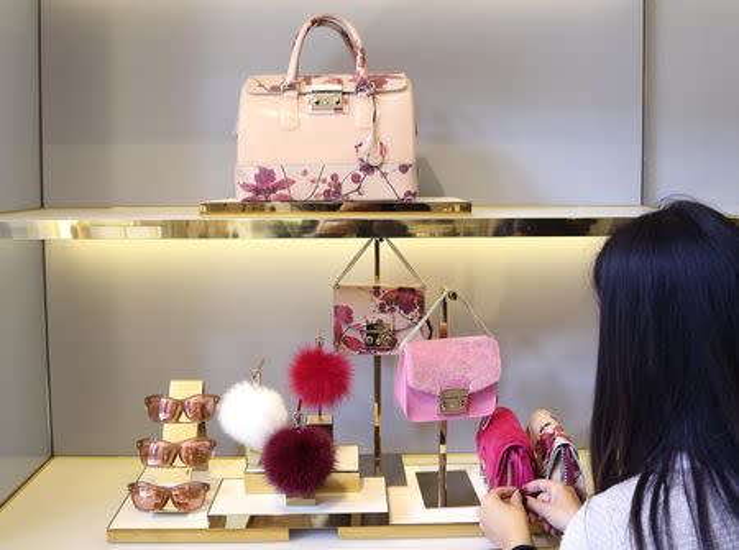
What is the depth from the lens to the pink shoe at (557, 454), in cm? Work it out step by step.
Opposite edges: (535, 410), (584, 499)
Actual size across the view ≈ 12.6 cm
Size in pixels = √((584 − 535)² + (499 − 410)²) = 102 px
Focal length ≈ 970 px
Distance = focal length × actual size / size in pixels = 970 × 12.6 / 102 = 119.8 cm
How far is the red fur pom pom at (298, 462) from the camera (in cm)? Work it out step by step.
Opposite edges: (261, 461), (335, 461)
Actual size across the view ≈ 9.1 cm
Size in pixels = 335 − 261 = 74 px
Distance = focal length × actual size / size in pixels = 970 × 9.1 / 74 = 119.3 cm
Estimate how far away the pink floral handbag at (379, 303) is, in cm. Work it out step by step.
Opposite edges: (379, 237), (379, 355)
Actual size across the view ≈ 16.1 cm
Size in pixels = 355 − 237 = 118 px
Distance = focal length × actual size / size in pixels = 970 × 16.1 / 118 = 132.3 cm
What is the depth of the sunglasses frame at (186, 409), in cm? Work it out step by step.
Opposite edges: (145, 408), (216, 408)
Actual size across the view ≈ 9.3 cm
Size in pixels = 216 − 145 = 71 px
Distance = focal length × actual size / size in pixels = 970 × 9.3 / 71 = 127.1 cm
